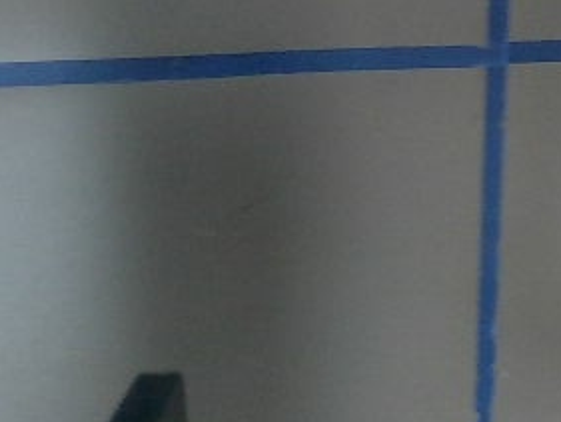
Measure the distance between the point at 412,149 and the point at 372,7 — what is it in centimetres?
6.5

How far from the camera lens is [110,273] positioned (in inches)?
16.12

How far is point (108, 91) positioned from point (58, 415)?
14.3 centimetres

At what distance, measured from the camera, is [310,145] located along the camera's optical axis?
0.404 m

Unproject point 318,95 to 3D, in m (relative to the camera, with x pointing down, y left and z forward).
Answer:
(-0.050, -0.016, 0.400)

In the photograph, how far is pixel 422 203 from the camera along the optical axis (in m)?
0.413

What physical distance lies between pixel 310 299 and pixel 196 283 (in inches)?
2.00

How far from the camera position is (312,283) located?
41.7cm

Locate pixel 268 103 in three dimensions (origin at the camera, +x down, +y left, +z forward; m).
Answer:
(-0.046, 0.005, 0.400)

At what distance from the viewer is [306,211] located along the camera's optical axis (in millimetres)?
410

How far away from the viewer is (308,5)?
393mm

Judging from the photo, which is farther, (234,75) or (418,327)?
(418,327)

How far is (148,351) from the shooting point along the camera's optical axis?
41.7 cm

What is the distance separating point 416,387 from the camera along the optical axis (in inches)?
16.95

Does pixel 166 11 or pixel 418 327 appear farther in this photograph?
pixel 418 327

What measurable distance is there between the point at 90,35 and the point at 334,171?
4.58 inches

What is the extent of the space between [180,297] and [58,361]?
0.058 meters

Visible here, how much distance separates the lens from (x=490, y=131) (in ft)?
1.341

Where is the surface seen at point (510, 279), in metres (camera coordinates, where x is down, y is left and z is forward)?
(0.032, -0.106, 0.423)

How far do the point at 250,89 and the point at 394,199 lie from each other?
80 millimetres
